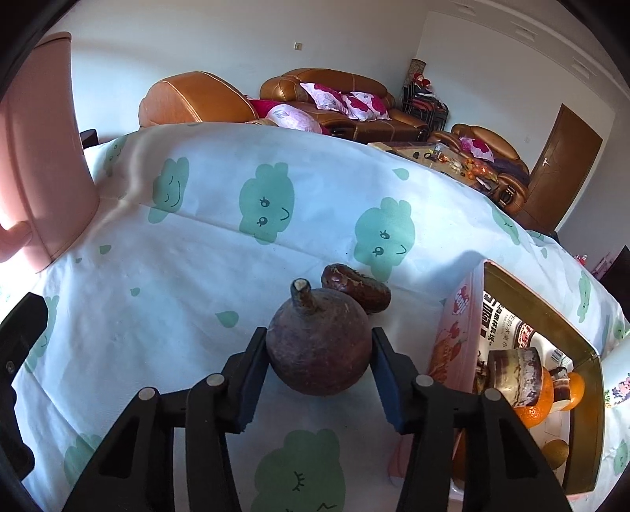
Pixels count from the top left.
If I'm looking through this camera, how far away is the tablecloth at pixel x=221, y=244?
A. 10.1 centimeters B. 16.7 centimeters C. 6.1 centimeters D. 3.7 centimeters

B

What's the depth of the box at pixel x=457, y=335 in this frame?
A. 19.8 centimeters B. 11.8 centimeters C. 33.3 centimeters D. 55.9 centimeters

B

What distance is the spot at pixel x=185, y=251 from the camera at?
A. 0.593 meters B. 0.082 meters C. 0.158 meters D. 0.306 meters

C

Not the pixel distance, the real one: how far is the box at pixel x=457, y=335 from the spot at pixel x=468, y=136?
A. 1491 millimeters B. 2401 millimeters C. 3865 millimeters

C

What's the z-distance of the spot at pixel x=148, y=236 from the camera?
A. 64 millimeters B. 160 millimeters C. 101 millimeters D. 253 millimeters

B

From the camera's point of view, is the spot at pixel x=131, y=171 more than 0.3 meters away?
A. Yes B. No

B

